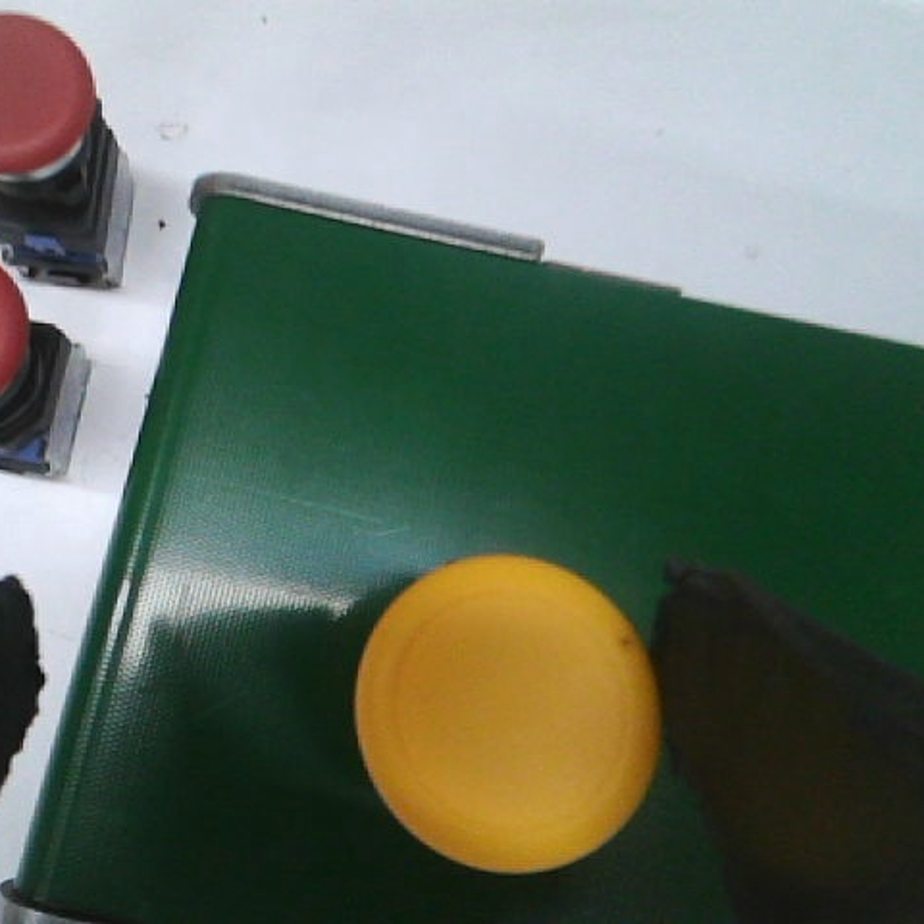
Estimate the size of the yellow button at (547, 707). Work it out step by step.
Physical size ≈ 3.8 cm
Edge pixels: (356, 737), (657, 691)
Size in pixels = √((657 − 356)² + (737 − 691)²) = 304 px
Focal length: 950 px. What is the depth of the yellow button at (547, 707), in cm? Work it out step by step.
Distance from the camera = focal length × physical size / size in pixels = 950 × 3.8 / 304 = 11.9 cm
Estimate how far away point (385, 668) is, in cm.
12.0
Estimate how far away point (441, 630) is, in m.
0.12
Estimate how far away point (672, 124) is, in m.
0.30
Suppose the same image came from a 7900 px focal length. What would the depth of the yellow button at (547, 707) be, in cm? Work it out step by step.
Distance from the camera = focal length × physical size / size in pixels = 7900 × 3.8 / 304 = 98.8 cm
